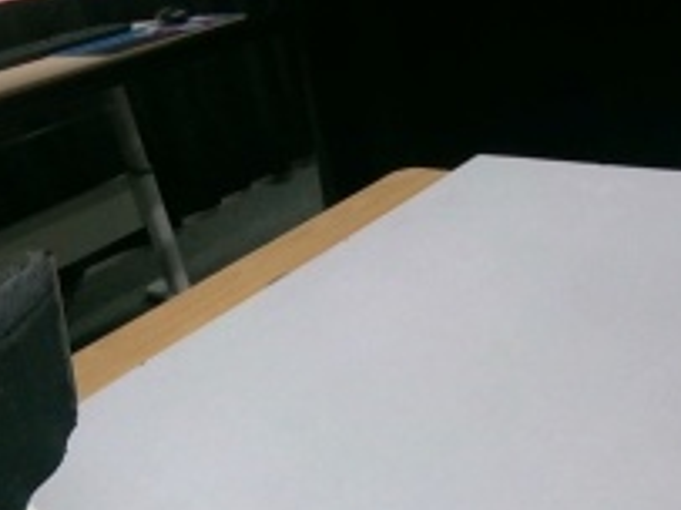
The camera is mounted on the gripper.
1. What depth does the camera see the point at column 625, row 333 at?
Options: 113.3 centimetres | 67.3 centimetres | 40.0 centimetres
40.0 centimetres
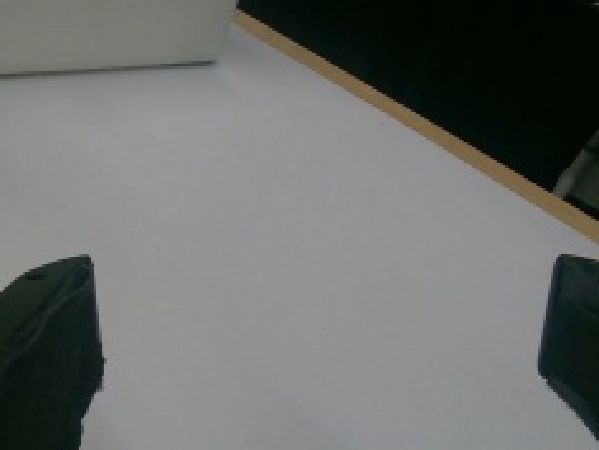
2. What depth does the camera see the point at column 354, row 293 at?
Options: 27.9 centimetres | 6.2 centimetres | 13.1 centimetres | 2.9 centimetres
27.9 centimetres
